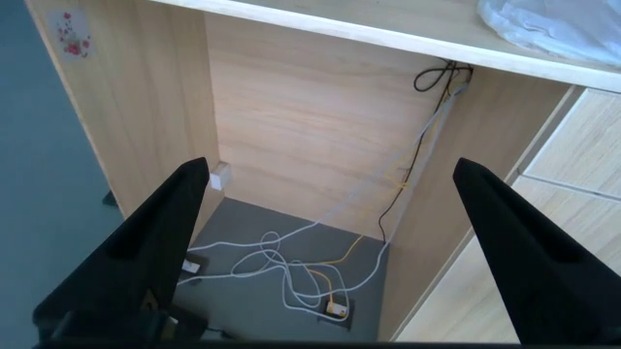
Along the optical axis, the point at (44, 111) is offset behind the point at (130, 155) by 93.0 centimetres.
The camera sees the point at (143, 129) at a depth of 70.5 centimetres.
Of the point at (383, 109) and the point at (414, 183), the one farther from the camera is the point at (414, 183).
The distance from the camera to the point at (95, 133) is 58.1 centimetres.
